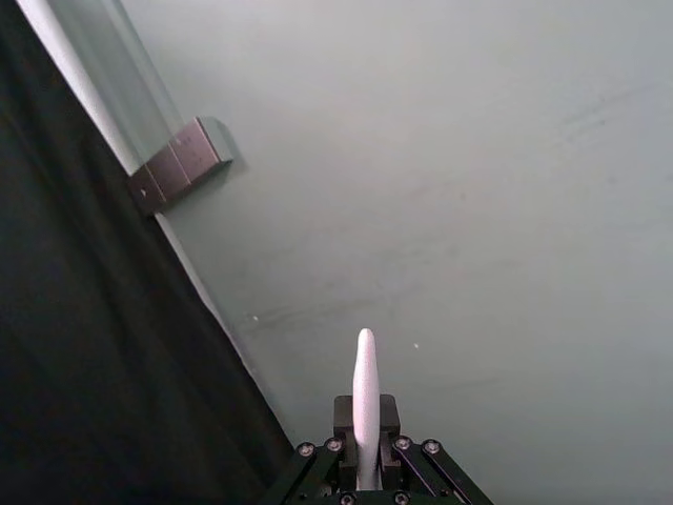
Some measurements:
1. Checking: how far is pixel 446,271 from my camera right now? [centimeters] Answer in a sentence.
It's roughly 65.0 centimeters from the lens.
2. Which object lies further away from the lens, pixel 379,185 or pixel 141,112? Answer in a sentence.
It's pixel 141,112.
3. Pixel 20,424: more than 40 centimeters from the lens or not? Yes or no?
yes
4. I need to know: is pixel 133,250 nearer the camera than pixel 631,443 is? Yes or no?
no
